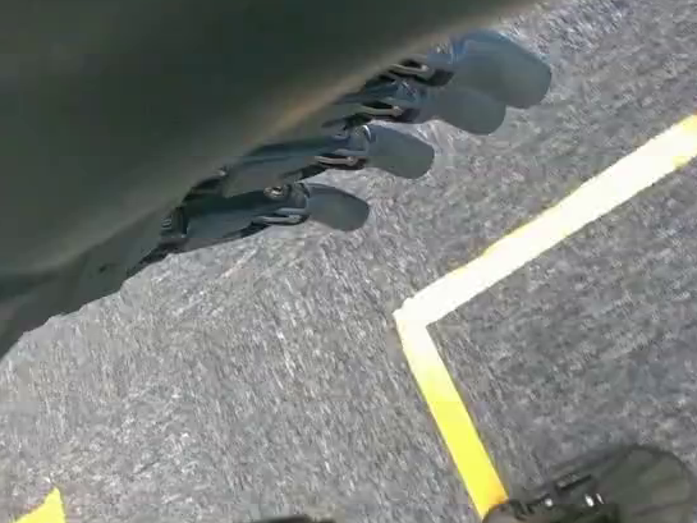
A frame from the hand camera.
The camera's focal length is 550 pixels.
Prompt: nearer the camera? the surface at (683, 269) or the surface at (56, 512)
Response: the surface at (683, 269)

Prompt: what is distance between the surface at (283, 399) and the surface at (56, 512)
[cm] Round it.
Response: 40 cm

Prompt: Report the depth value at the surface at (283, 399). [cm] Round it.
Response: 60 cm

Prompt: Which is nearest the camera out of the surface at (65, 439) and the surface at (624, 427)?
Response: the surface at (624, 427)

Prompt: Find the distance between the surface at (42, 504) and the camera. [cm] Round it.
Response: 78 cm

